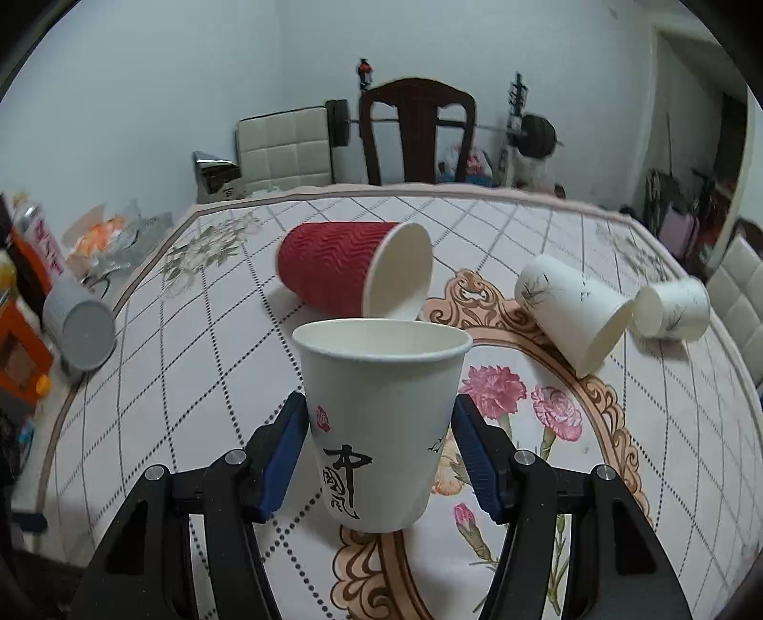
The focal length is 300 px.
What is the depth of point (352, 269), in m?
0.176
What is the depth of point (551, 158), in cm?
183.3
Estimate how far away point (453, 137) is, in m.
1.731
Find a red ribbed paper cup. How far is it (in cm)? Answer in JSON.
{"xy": [372, 270], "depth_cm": 16.8}
